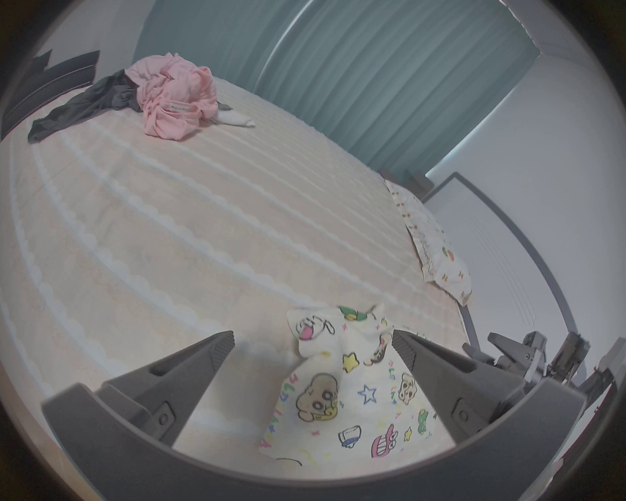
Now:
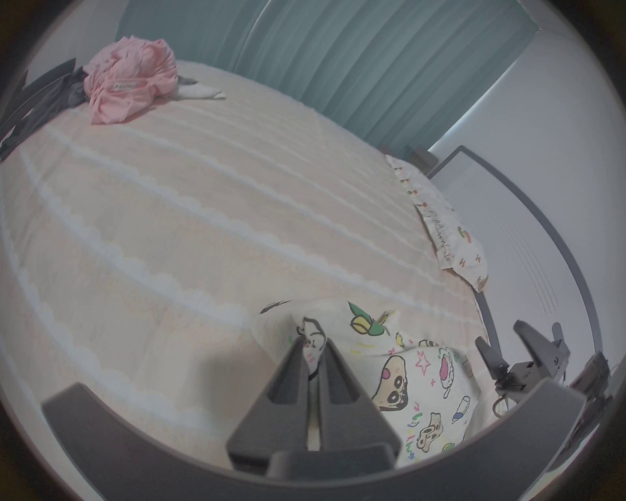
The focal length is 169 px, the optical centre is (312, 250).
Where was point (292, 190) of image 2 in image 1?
[313, 215]
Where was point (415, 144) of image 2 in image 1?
[413, 169]
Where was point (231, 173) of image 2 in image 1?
[273, 200]
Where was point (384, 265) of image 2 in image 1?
[375, 273]
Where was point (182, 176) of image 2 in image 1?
[242, 199]
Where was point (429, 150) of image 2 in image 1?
[426, 175]
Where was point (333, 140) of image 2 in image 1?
[341, 168]
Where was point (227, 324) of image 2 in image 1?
[281, 295]
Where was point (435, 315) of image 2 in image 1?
[415, 314]
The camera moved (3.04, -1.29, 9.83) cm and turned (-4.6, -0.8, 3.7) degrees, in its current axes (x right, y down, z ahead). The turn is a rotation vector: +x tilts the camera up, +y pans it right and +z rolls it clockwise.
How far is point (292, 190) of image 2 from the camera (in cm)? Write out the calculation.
Match in image 1: (313, 215)
Lens distortion: small
With the camera's turn undone = (313, 215) rotated by (4.6, 0.8, -3.7) degrees = (313, 201)
Disparity in x = 313 − 292 = 21 px
Pixels from centre = 313 − 312 = 1 px
Depth = (focal length × move right − pixels from centre × move ahead) ÷ disparity = (169 × 3.04 − 1 × 9.83) ÷ 21 = (513.76 − 9.83) ÷ 21 = 503.93 ÷ 21 = 24.0 cm
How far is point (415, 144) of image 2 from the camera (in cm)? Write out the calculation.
Match in image 1: (413, 169)
Lens distortion: too large to triangulate
Depth ≈ 119.7 cm
